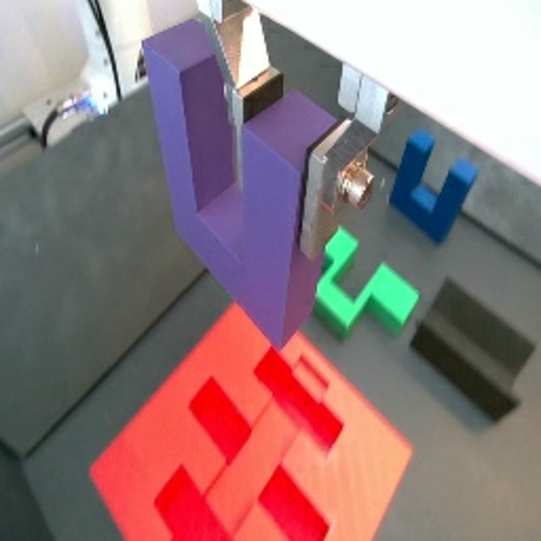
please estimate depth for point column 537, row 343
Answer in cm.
45.1 centimetres
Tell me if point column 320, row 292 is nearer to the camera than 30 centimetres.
No
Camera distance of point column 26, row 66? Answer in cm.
73.5 centimetres
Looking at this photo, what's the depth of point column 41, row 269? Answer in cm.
37.8 centimetres
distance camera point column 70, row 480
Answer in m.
0.367 metres
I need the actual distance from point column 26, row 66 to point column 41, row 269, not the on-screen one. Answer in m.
0.567 metres
